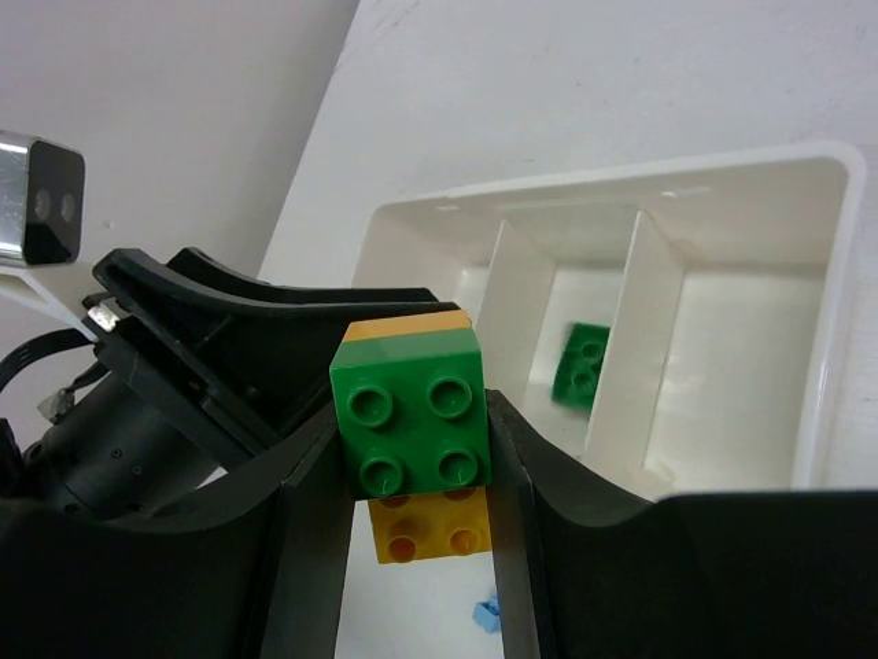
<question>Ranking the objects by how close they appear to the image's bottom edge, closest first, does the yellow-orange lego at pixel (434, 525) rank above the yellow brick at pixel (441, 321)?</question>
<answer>yes</answer>
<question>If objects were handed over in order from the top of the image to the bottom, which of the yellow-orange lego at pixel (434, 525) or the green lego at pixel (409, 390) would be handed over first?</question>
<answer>the green lego</answer>
